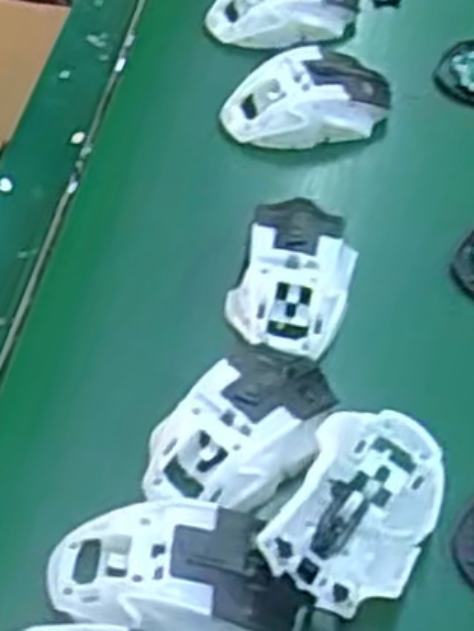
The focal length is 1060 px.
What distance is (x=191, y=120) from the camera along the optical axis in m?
0.718

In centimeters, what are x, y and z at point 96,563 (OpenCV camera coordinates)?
(-6.6, 11.5, 50.1)

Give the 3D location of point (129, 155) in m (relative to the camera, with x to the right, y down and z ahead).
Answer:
(-0.074, -0.111, 0.725)

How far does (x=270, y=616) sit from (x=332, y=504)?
66mm

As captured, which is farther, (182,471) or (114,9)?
(114,9)

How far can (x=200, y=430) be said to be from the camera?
540 mm

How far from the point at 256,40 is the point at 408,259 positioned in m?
0.204

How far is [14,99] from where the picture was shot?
1122mm

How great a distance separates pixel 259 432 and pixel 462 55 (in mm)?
359

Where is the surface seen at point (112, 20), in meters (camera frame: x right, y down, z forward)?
(-0.091, -0.216, 0.759)

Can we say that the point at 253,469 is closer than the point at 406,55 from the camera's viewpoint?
Yes

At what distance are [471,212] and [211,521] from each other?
0.289m

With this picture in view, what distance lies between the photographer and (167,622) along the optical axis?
484mm

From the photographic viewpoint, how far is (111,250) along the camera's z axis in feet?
2.254

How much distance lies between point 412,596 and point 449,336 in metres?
0.159

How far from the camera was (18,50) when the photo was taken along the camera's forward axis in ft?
3.667

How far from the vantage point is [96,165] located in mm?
727

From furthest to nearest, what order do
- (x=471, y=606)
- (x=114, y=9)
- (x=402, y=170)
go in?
(x=114, y=9)
(x=402, y=170)
(x=471, y=606)

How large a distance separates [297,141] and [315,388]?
196 millimetres

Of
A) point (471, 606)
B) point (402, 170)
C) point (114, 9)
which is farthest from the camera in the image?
point (114, 9)

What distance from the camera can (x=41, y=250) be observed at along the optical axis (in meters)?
0.637

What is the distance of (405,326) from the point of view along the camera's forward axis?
0.631 metres
